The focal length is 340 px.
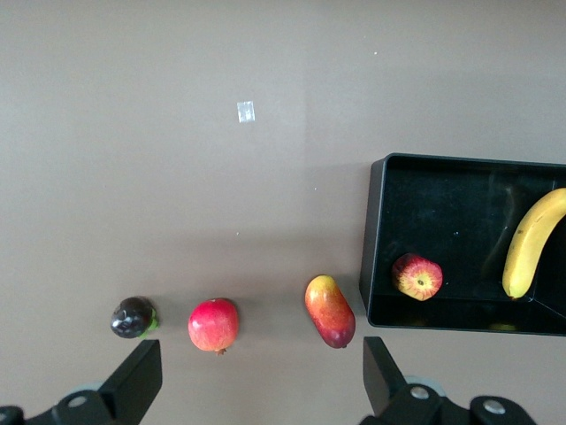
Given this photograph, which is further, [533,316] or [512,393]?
[512,393]

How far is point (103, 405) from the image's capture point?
10.1 centimetres

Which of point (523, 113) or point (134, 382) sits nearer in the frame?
point (134, 382)

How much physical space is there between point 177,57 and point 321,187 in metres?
0.294

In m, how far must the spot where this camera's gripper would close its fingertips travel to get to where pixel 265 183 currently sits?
0.397

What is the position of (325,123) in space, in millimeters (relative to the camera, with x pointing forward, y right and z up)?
(532, 61, 144)

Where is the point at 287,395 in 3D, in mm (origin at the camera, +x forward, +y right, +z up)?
(600, 4, -315)

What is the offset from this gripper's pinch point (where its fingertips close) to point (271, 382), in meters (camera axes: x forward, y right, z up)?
(0.432, -0.015, -0.229)

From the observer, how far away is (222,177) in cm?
54.0

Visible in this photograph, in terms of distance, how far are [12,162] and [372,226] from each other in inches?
22.24

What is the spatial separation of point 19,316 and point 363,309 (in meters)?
0.580

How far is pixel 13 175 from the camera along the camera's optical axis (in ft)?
1.760

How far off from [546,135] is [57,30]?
772 mm

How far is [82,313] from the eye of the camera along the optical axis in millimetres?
572

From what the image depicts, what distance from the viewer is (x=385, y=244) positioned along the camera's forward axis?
564mm

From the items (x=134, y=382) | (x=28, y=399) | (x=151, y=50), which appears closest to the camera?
(x=134, y=382)

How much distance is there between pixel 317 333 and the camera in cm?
58.4

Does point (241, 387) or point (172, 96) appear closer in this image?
point (172, 96)

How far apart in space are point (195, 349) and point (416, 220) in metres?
0.429

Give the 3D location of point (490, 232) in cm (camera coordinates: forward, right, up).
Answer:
(56.5, 34.0, -2.7)

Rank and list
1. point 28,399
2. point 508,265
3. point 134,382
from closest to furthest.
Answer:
point 134,382 → point 508,265 → point 28,399

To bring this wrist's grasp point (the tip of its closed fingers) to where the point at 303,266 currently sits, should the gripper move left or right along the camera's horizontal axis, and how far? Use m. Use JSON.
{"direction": "right", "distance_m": 0.040}

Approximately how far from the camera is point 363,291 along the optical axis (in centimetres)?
53.2

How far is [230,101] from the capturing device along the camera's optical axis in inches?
20.62

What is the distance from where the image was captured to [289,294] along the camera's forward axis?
573 mm

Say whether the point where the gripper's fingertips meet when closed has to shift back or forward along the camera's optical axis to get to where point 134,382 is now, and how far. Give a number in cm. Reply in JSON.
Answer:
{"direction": "back", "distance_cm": 4.1}

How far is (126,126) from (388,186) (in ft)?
1.381
